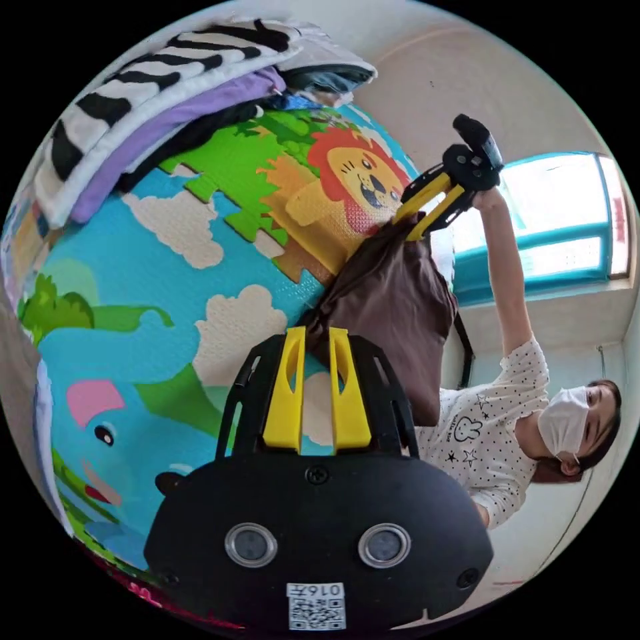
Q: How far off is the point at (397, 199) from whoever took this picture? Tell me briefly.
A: Roughly 48.6 cm from the viewpoint.
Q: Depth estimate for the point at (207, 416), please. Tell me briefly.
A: Around 20.5 cm.
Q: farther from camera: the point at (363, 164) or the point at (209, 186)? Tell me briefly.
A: The point at (363, 164) sits farther back.
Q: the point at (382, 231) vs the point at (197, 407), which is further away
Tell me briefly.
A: The point at (382, 231) is more distant.
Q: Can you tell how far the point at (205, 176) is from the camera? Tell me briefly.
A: I'd say 21.3 cm.
